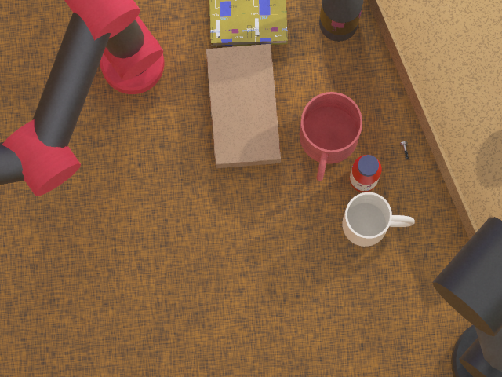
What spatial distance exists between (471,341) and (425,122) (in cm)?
33.2

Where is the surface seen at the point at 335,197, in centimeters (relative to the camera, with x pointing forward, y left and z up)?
(283.8, -12.8, -1.4)

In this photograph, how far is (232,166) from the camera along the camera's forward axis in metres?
2.84

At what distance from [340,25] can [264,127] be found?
0.19m

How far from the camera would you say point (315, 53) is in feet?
9.43

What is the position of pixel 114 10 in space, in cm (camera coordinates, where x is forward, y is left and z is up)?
(242.3, 17.6, 23.0)

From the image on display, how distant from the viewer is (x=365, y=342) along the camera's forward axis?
2.80 meters

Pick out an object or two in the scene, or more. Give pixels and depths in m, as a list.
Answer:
- bottle (365, 173): 2.724 m
- mug (330, 129): 2.851 m

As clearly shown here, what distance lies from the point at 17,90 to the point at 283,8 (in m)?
0.42

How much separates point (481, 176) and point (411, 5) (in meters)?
0.29

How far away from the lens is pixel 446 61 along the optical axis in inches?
112.95

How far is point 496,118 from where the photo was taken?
2.85m

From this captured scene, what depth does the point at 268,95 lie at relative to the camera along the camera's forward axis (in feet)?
9.28

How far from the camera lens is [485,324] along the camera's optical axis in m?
2.23

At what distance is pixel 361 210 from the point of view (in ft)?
9.29
